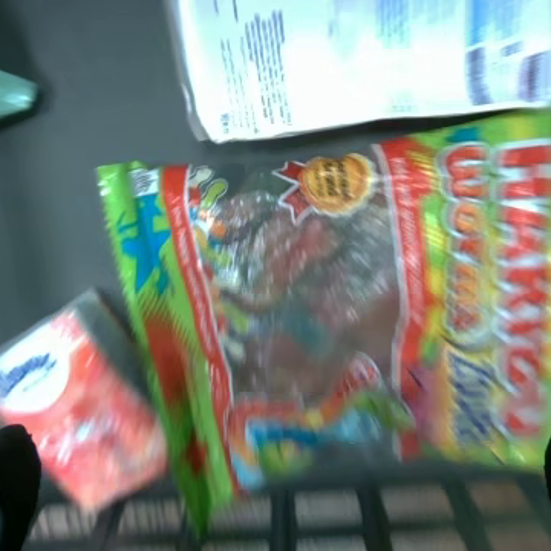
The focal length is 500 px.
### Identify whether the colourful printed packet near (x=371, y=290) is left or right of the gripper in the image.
Right.

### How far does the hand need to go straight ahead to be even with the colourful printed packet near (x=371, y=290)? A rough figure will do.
8cm.

